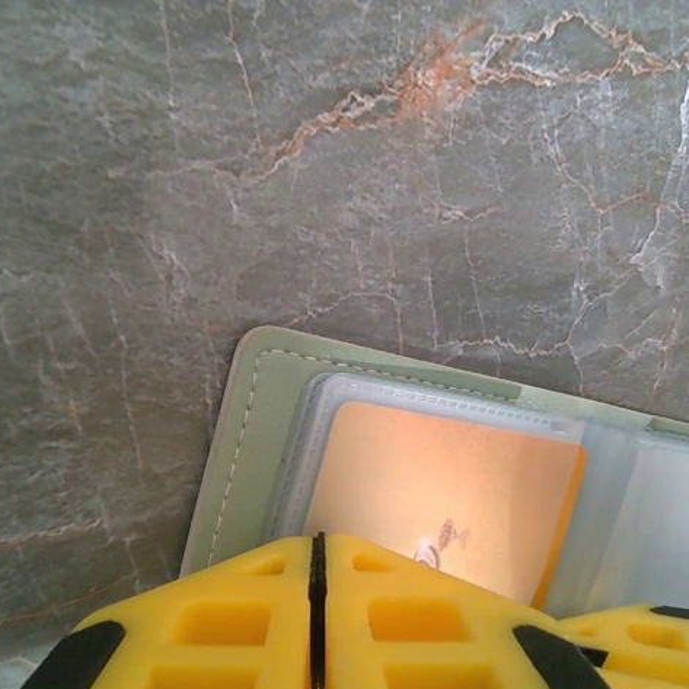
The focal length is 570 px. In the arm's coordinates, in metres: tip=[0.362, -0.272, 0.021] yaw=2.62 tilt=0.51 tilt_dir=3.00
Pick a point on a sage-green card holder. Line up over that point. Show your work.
Sage-green card holder: pixel (276, 364)
Where the gripper would land: (294, 536)
Error right in the picture ≈ -0.002 m
Error up in the picture ≈ 0.032 m
Picture right, in the arm's axes = (cos(yaw), sin(yaw)) = (cos(2.62), sin(2.62)) = (-0.867, 0.498)
Picture up, in the arm's axes = (-sin(yaw), cos(yaw)) = (-0.498, -0.867)
Move = error right × picture right + error up × picture up = -0.002 × (-0.867, 0.498) + 0.032 × (-0.498, -0.867) = (-0.014, -0.029) m
New position = tip + move = (0.362, -0.272) + (-0.014, -0.029) = (0.348, -0.301) m
Length of the move = √((-0.014)² + (-0.029)²) = 0.032 m
Lined up to begin with (within 0.02 m)? 0.032 ≥ 0.02, so no
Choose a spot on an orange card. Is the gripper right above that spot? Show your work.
Orange card: pixel (469, 498)
Where the gripper would land: (294, 536)
Error right in the picture ≈ 0.033 m
Error up in the picture ≈ 0.002 m
Picture right, in the arm's axes = (cos(yaw), sin(yaw)) = (cos(2.62), sin(2.62)) = (-0.867, 0.498)
Picture up, in the arm's axes = (-sin(yaw), cos(yaw)) = (-0.498, -0.867)
Move = error right × picture right + error up × picture up = 0.033 × (-0.867, 0.498) + 0.002 × (-0.498, -0.867) = (-0.030, 0.015) m
New position = tip + move = (0.362, -0.272) + (-0.030, 0.015) = (0.332, -0.257) m
Length of the move = √((-0.030)² + 0.015²) = 0.034 m
Lined up (within 0.02 m)? 0.034 ≥ 0.02, so no
